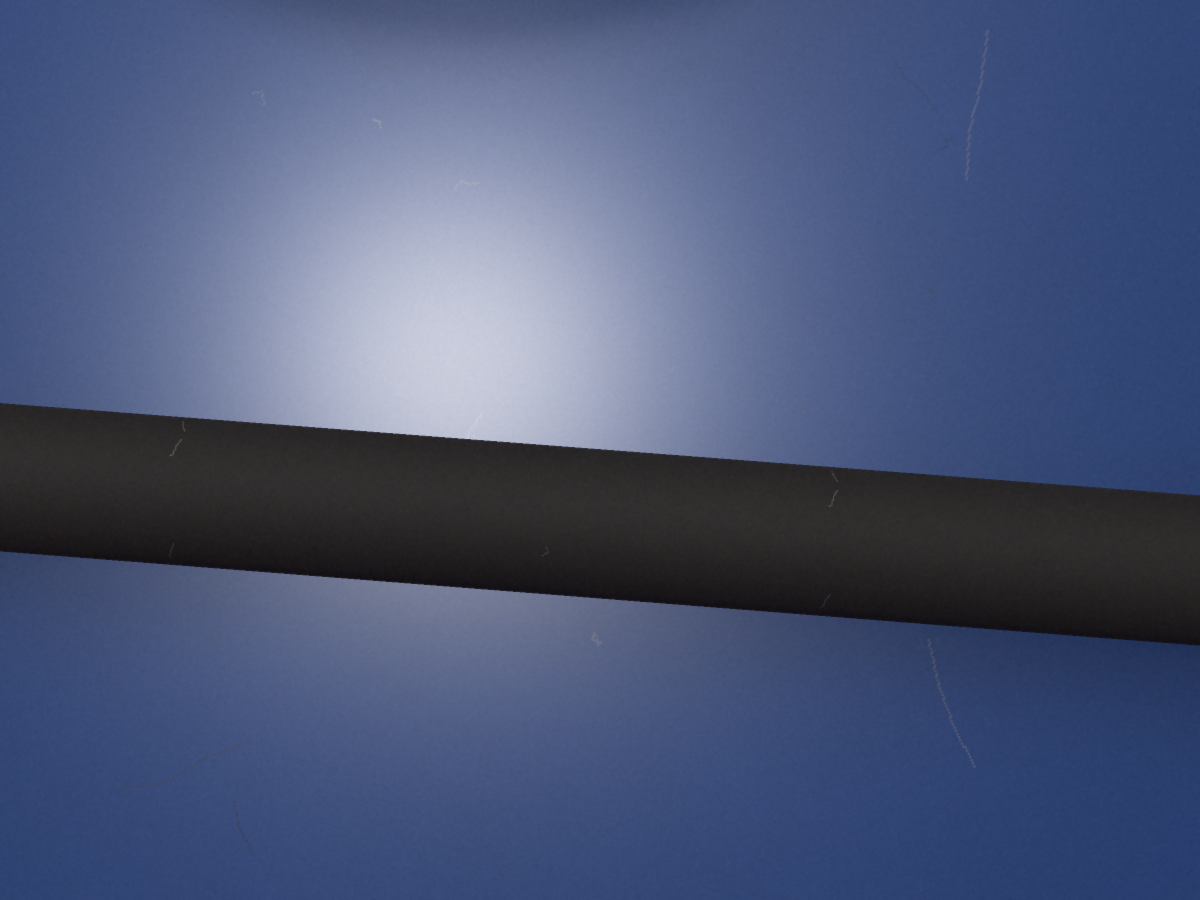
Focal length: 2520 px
- depth to the spot at pixel column 473, row 351: 17.2 in
- measured depth of the spot at pixel column 42, row 48: 17.5 in
- the spot at pixel column 1146, row 505 observed depth: 16.2 in
- viewer distance to the spot at pixel column 1163, row 26: 17.4 in
